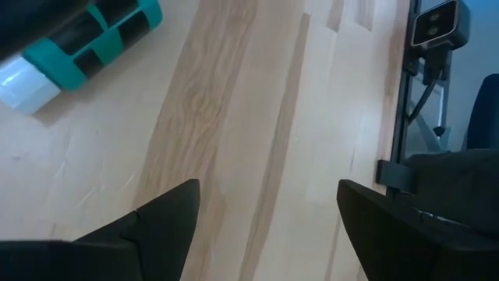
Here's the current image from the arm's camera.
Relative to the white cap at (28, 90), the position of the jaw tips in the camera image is lower.
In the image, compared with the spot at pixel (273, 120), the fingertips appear lower.
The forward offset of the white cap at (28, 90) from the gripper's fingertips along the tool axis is 3 centimetres.
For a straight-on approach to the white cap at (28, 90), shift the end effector 12 centimetres to the left and 4 centimetres up.
